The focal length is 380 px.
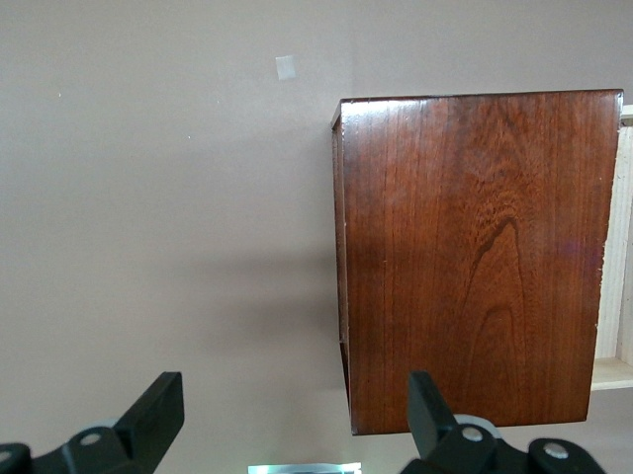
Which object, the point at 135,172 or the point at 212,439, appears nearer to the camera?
the point at 135,172

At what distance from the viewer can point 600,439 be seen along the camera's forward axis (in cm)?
66.2

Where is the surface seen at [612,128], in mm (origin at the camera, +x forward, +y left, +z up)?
(350, -270, 104)

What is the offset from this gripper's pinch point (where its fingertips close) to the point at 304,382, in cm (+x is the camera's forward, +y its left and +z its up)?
(45.7, 1.5, -16.8)

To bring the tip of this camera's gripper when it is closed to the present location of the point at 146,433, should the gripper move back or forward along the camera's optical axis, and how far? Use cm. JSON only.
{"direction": "back", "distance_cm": 4.3}

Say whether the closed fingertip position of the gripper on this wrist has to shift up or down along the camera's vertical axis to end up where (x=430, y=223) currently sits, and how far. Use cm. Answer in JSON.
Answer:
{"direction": "up", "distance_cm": 7.9}

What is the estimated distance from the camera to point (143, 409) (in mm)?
123

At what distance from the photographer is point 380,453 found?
0.653 metres

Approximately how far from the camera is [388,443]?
25.57 inches

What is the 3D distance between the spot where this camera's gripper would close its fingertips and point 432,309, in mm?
247

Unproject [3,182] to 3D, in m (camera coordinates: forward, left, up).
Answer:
(0.547, 0.455, 0.085)

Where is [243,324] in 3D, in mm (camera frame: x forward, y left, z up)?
(599, 118, -130)

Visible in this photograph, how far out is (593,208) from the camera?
363mm

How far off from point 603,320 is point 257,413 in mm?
521

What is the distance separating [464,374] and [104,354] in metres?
0.535

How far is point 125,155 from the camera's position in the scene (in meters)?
0.543

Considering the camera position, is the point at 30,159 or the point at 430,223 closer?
the point at 430,223

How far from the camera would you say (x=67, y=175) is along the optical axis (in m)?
0.547

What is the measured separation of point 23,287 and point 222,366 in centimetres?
32.4

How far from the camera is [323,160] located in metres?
0.552

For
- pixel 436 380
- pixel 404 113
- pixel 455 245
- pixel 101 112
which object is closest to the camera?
pixel 404 113

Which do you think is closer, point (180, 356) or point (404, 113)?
point (404, 113)

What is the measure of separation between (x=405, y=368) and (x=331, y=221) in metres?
0.249

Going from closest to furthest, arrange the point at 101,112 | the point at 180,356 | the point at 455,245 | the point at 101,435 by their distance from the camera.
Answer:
the point at 101,435, the point at 455,245, the point at 101,112, the point at 180,356

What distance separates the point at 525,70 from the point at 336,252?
37.2 cm

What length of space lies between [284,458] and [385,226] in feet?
1.629

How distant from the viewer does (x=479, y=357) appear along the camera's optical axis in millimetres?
392
